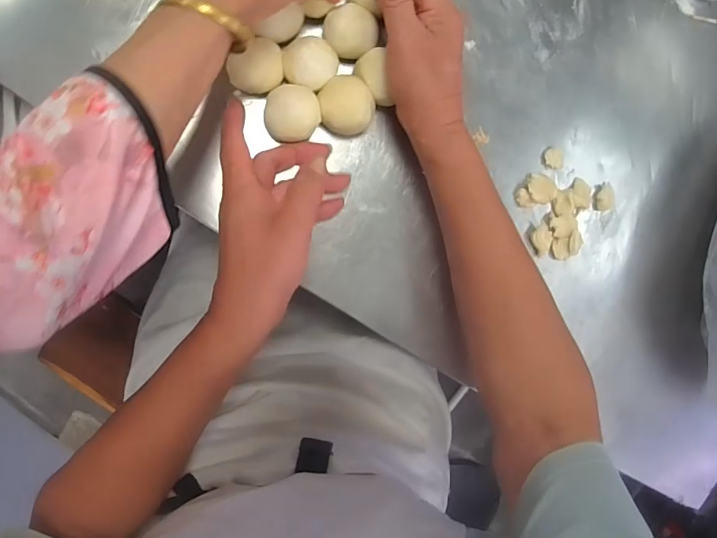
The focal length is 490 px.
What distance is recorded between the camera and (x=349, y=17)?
1.115ft

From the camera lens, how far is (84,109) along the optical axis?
17.1cm

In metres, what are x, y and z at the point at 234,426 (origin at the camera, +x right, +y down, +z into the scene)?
(-0.111, 0.151, 0.432)

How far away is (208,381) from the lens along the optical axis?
11.98 inches

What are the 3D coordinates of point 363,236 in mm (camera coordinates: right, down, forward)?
(4, -27, 403)

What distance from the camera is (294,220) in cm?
30.1

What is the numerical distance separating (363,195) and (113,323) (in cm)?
33.8

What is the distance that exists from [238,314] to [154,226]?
3.46 inches

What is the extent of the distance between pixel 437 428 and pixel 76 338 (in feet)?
1.454

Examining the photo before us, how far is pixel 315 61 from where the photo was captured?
1.125 ft

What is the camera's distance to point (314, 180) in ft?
1.032

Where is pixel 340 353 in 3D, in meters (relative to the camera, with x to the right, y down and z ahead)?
(-0.018, 0.092, 0.521)

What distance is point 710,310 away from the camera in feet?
1.429

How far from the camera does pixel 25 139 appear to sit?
15.9 cm

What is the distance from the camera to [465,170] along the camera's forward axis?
337mm

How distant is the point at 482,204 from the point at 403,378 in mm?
270
